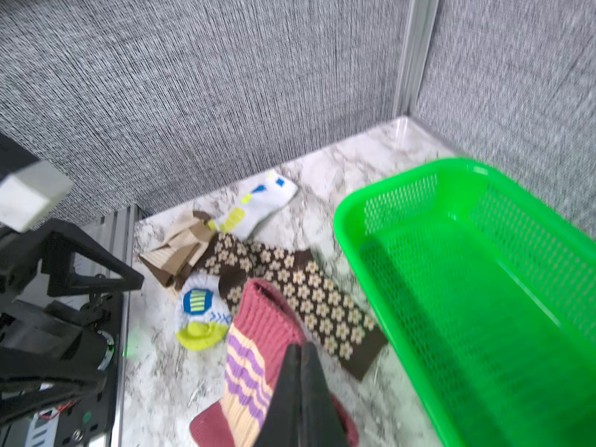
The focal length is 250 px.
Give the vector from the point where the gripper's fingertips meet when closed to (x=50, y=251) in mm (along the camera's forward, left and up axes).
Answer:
(120, 213, 26)

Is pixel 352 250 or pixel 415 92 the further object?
pixel 415 92

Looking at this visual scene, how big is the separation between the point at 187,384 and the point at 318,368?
0.368 metres

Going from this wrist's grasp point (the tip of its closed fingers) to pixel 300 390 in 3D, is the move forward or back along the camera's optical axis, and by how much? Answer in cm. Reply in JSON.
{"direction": "back", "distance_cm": 2.1}

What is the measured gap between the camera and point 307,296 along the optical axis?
1.346ft

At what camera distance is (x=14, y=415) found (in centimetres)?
15.8

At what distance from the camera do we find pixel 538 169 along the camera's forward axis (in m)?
0.433

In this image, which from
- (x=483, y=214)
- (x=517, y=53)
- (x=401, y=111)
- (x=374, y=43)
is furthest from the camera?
(x=401, y=111)

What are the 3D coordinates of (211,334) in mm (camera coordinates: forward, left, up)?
(382, 130, -155)

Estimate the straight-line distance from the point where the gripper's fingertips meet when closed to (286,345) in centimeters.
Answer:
0.8

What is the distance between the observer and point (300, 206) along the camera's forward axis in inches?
20.94

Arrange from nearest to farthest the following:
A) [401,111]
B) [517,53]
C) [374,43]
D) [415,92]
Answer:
[517,53]
[374,43]
[415,92]
[401,111]

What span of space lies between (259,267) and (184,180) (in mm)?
315

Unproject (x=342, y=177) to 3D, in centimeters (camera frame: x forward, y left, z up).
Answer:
(56.4, -10.1, 9.7)

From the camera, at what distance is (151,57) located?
439 mm

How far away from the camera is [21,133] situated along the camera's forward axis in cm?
44.6

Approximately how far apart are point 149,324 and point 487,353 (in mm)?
505

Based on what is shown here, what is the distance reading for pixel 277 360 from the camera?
0.102 m

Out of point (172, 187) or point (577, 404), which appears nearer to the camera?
point (577, 404)

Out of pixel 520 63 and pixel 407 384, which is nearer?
pixel 407 384

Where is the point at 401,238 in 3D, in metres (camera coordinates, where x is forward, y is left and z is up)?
(0.437, -0.182, -0.023)

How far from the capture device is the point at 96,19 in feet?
1.264

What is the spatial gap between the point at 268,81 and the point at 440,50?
0.394 metres

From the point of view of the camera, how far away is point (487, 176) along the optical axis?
1.211 ft

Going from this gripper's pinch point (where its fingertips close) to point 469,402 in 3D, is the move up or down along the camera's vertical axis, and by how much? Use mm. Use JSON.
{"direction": "down", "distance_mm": 149}

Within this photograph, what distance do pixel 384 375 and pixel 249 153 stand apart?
51.8 centimetres

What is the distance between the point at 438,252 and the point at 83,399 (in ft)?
1.868
